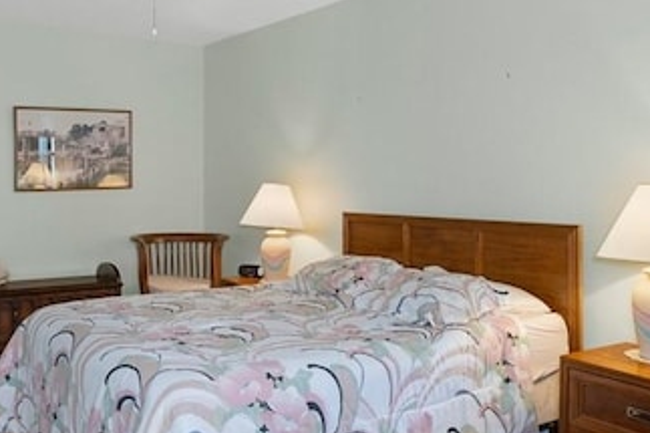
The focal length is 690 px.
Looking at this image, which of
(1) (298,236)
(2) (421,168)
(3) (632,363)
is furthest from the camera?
(1) (298,236)

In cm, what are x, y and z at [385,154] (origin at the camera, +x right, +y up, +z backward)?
(36, 39, -429)

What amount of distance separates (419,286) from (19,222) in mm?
3324

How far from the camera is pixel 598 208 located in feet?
10.7

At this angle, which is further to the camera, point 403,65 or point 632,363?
point 403,65

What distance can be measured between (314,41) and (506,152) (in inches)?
69.2

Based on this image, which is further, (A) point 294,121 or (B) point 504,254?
(A) point 294,121

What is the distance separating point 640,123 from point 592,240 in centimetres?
56

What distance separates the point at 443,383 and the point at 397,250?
4.70 ft

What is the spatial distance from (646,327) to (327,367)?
49.3 inches

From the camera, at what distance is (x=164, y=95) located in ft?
18.9

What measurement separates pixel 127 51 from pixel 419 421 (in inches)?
160

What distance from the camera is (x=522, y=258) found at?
351 centimetres

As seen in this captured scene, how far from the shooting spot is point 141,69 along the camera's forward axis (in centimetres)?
560

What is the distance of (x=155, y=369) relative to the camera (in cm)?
224

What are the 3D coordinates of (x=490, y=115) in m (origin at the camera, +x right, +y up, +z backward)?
(0.85, 0.53, -3.72)

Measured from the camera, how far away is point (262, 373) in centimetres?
234

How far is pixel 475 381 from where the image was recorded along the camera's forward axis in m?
2.88

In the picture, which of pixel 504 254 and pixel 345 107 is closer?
pixel 504 254

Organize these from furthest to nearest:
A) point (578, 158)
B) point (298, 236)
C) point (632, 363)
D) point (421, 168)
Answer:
1. point (298, 236)
2. point (421, 168)
3. point (578, 158)
4. point (632, 363)

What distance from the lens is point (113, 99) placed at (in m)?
5.46

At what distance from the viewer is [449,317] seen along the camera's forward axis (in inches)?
118

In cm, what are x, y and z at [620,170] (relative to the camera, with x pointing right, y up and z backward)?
(129, 21, -318)
